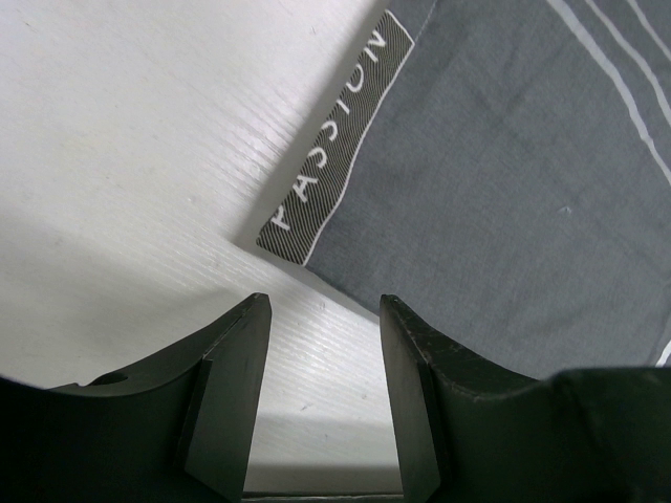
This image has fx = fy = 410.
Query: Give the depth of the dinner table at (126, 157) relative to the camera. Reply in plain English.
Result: Looking through the camera, the dinner table at (126, 157) is about 136 millimeters away.
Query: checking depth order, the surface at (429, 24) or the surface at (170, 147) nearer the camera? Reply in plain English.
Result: Out of the surface at (429, 24) and the surface at (170, 147), closest to the camera is the surface at (170, 147).
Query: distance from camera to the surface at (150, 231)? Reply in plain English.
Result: From the lens, the surface at (150, 231) is about 142 millimeters away.
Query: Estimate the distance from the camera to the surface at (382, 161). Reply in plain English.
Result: The distance between the lens and the surface at (382, 161) is 175 millimeters.
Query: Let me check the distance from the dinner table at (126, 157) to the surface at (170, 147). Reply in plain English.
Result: The actual distance between the dinner table at (126, 157) and the surface at (170, 147) is close to 15 millimeters.
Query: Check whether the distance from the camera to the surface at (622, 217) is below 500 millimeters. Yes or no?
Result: Yes
